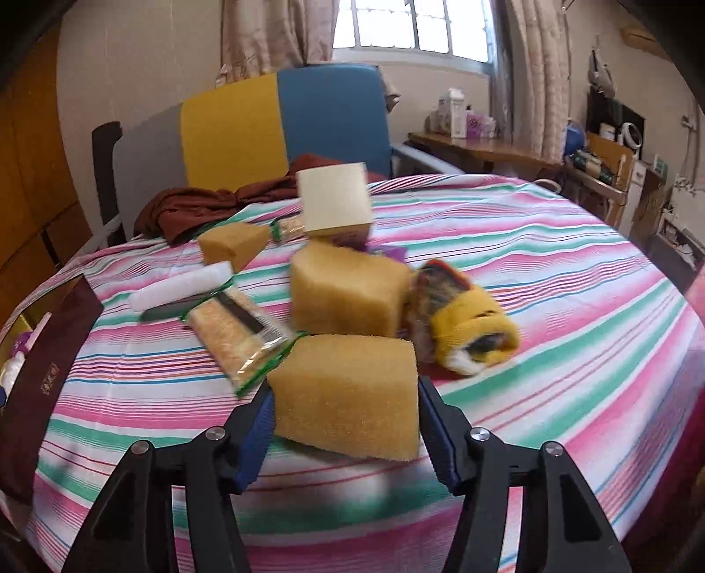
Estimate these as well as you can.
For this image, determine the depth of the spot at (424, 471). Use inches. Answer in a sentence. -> Looking through the camera, the spot at (424, 471) is about 4.3in away.
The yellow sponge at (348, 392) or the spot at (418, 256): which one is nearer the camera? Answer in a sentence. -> Depth-wise, of the yellow sponge at (348, 392) and the spot at (418, 256), the nearer is the yellow sponge at (348, 392).
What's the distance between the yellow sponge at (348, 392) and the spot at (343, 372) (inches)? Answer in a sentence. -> The Euclidean distance from the yellow sponge at (348, 392) to the spot at (343, 372) measures 0.3in.
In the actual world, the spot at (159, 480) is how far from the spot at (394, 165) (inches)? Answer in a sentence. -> The actual distance between the spot at (159, 480) and the spot at (394, 165) is close to 44.8in.
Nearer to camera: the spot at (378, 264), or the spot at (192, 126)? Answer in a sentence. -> Checking the spot at (378, 264) against the spot at (192, 126), the one with less depth is the spot at (378, 264).
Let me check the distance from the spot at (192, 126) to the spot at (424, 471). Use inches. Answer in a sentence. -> The spot at (424, 471) lies at a distance from the spot at (192, 126) of about 43.6in.
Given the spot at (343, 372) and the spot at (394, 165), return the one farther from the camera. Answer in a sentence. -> Between the spot at (343, 372) and the spot at (394, 165), the more distant from the lens is the spot at (394, 165).
